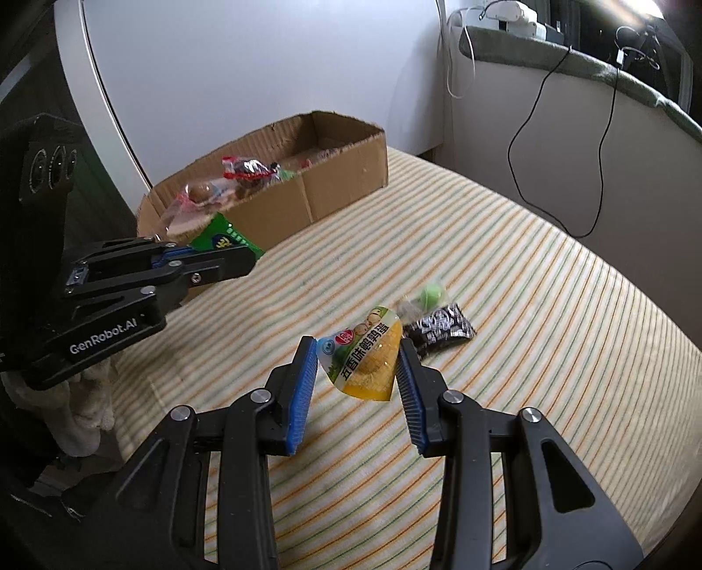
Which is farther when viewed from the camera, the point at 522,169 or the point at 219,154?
the point at 522,169

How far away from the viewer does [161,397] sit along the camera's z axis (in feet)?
0.51

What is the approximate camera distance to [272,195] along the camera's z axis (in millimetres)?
202

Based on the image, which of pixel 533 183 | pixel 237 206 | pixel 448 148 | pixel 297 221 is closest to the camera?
pixel 237 206

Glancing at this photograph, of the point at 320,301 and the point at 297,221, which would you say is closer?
the point at 320,301

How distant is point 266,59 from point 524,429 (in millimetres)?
433

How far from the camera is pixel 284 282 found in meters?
0.21

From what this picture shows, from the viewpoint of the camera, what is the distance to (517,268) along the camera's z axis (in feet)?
0.62

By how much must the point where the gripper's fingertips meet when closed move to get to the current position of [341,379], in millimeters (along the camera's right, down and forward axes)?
(-6, 4, -25)

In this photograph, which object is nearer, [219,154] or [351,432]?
[351,432]

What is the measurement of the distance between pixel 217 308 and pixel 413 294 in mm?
157

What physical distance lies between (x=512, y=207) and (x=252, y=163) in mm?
266

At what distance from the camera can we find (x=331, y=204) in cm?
25.0

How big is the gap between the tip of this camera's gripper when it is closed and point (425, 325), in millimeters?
58

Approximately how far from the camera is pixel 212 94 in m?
0.26

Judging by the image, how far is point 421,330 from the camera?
6.46 inches

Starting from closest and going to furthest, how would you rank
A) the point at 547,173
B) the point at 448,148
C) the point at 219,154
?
the point at 219,154 → the point at 547,173 → the point at 448,148

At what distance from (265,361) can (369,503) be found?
0.366 feet

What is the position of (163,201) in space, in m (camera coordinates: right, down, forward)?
(-0.242, -0.099, 0.275)

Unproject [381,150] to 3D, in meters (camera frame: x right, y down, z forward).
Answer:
(0.027, -0.125, 0.244)

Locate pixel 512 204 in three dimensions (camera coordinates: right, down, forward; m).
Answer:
(0.165, -0.077, 0.239)

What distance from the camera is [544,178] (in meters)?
0.41

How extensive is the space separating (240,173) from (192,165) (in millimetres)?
116

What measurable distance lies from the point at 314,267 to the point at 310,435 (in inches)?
5.10

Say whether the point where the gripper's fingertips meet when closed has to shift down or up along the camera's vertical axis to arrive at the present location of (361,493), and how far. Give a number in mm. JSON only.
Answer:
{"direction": "down", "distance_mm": 78}

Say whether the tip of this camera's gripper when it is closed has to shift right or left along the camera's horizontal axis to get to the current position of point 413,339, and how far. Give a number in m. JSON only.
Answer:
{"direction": "right", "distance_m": 0.036}

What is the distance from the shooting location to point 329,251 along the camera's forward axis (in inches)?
9.02
